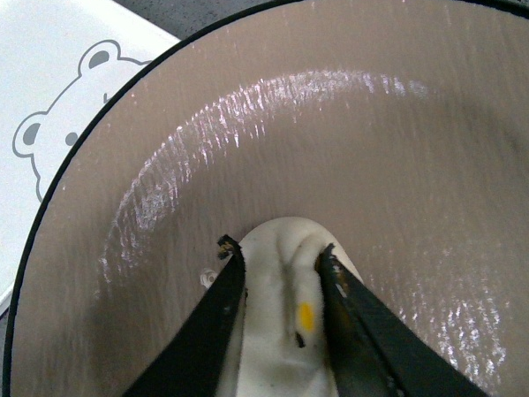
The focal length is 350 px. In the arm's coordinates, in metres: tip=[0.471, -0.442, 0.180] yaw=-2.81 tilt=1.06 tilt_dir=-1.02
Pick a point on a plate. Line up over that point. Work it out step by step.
Plate: pixel (361, 110)
Where the gripper would land: (276, 264)
Gap right in the image ≈ 0.031 m
Gap up in the image ≈ 0.065 m
Image right, in the arm's axes = (cos(yaw), sin(yaw)) = (cos(-2.81), sin(-2.81)) = (-0.946, -0.326)
Image up, in the arm's axes = (-sin(yaw), cos(yaw)) = (0.326, -0.946)
Move = gap right * image right + gap up * image up = 0.031 * (-0.946, -0.326) + 0.065 * (0.326, -0.946) = (-0.008, -0.072) m
Target = tip + move = (0.471, -0.442) + (-0.008, -0.072) = (0.463, -0.514) m
Distance to move = sqrt((-0.008)^2 + (-0.072)^2) = 0.072 m
Lined up to begin with (within 0.02 m)? 0.072 >= 0.02, so no
